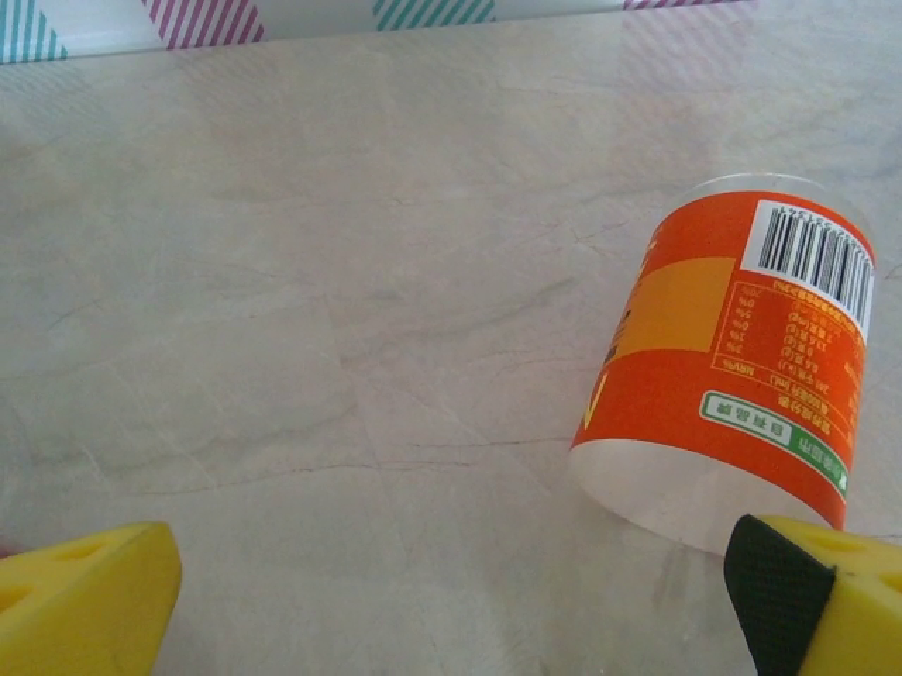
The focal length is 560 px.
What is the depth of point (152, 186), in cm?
30.4
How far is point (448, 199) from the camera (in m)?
0.259
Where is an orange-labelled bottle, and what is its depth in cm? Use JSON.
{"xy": [726, 359], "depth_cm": 11.5}
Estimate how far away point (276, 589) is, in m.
0.158
